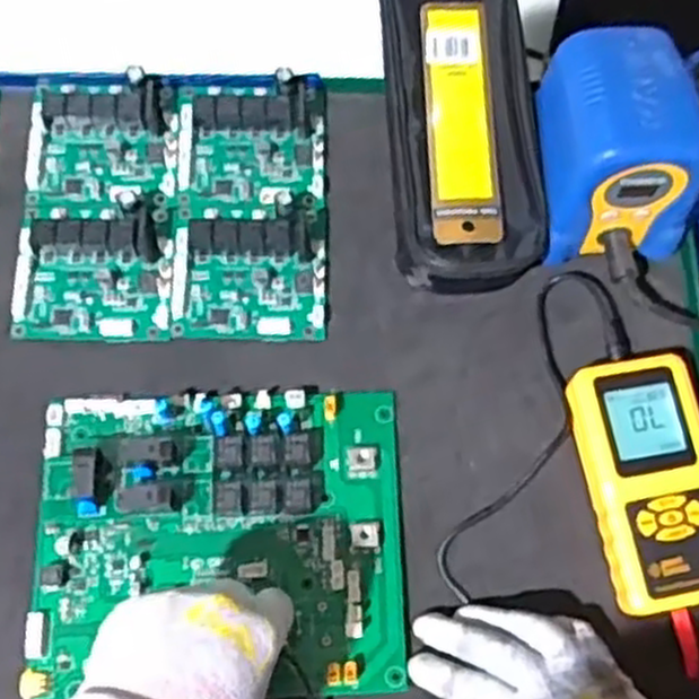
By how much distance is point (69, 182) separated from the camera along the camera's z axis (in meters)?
0.587

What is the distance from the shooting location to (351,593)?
485mm

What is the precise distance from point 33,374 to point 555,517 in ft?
1.051

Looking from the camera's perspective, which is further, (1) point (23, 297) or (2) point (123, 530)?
(1) point (23, 297)

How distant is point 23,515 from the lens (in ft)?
1.672

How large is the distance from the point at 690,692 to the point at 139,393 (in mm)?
359

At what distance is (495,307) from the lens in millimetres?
562

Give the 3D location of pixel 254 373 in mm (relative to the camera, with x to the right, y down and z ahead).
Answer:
(-57, 15, 546)

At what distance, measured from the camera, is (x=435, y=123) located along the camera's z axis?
0.559m

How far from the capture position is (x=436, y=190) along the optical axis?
0.545 metres

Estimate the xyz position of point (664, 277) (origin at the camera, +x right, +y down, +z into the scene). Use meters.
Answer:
(0.203, -0.046, 0.570)

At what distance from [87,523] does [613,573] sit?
0.975ft

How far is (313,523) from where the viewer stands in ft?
1.653

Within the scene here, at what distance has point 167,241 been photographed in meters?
0.570

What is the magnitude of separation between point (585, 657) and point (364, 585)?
12.4 cm

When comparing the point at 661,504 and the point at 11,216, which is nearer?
the point at 661,504

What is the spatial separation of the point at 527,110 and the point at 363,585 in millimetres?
311

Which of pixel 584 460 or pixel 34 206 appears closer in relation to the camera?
pixel 584 460

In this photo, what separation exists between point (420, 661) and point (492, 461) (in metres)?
0.124

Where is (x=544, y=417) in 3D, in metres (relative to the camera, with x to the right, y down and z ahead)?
(0.117, 0.041, 0.528)

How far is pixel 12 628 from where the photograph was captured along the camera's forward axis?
48.5cm
